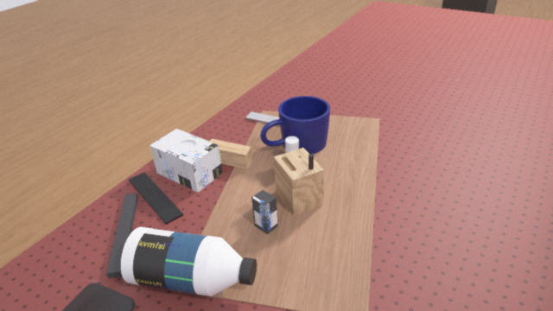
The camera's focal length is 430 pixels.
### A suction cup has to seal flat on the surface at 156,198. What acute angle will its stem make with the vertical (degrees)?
0°

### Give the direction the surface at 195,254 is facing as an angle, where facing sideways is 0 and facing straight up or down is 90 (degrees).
69°

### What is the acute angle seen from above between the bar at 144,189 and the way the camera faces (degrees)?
36°

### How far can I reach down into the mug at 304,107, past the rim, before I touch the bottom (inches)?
3 inches

